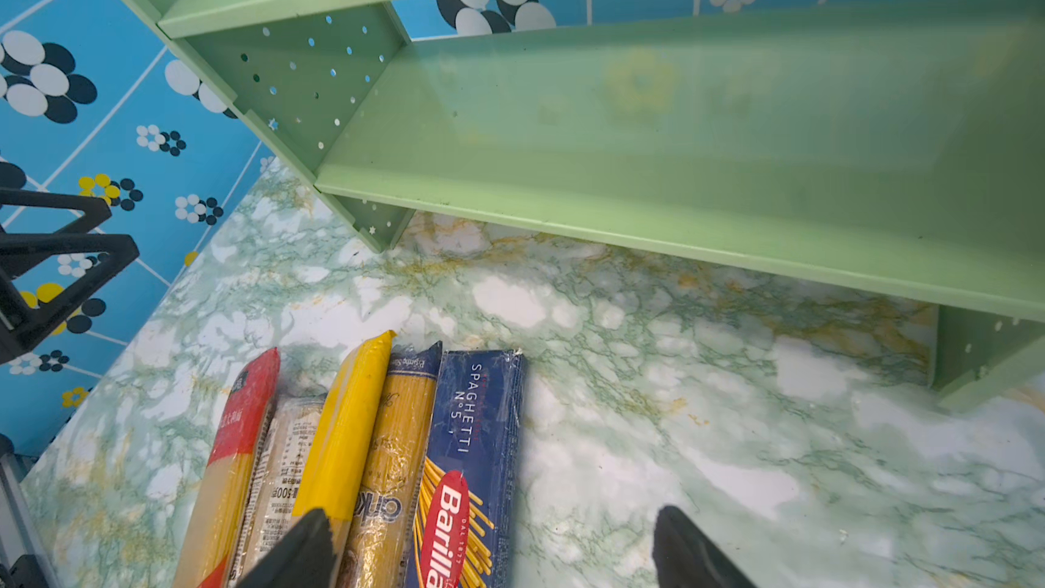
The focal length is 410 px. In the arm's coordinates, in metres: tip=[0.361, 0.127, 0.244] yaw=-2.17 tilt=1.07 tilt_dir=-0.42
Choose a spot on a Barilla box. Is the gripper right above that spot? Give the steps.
Barilla box: at (481, 421)
Where the gripper would land: (596, 557)
Error right in the picture ≈ -0.072 m
Error up in the picture ≈ 0.086 m
Picture right, in the arm's axes = (cos(yaw), sin(yaw)) = (cos(-2.17), sin(-2.17)) = (-0.564, -0.826)
Picture up, in the arm's axes = (-sin(yaw), cos(yaw)) = (0.826, -0.564)
Move = error right × picture right + error up × picture up = -0.072 × (-0.564, -0.826) + 0.086 × (0.826, -0.564) = (0.112, 0.011) m
Target = tip + move = (0.361, 0.127) + (0.112, 0.011) = (0.473, 0.138) m
Distance to move = √(0.112² + 0.011²) = 0.113 m
Lined up (within 0.02 m)? 0.113 ≥ 0.02, so no
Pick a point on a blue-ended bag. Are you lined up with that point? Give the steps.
Blue-ended bag: at (404, 421)
Where the gripper would land: (596, 557)
Error right in the picture ≈ -0.144 m
Error up in the picture ≈ 0.096 m
Picture right, in the arm's axes = (cos(yaw), sin(yaw)) = (cos(-2.17), sin(-2.17)) = (-0.564, -0.826)
Picture up, in the arm's axes = (-sin(yaw), cos(yaw)) = (0.826, -0.564)
Move = error right × picture right + error up × picture up = -0.144 × (-0.564, -0.826) + 0.096 × (0.826, -0.564) = (0.161, 0.065) m
Target = tip + move = (0.361, 0.127) + (0.161, 0.065) = (0.522, 0.192) m
Distance to move = √(0.161² + 0.065²) = 0.174 m
Lined up (within 0.02 m)? 0.174 ≥ 0.02, so no
